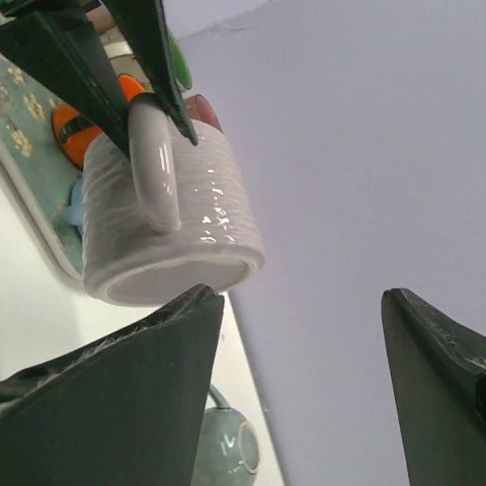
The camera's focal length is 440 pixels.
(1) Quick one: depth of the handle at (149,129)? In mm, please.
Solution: Estimated at 185 millimeters.
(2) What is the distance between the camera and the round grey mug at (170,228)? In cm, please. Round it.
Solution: I'd say 19 centimeters.
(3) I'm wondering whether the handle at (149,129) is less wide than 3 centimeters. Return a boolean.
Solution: true
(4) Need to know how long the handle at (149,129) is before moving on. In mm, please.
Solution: 62 millimeters.
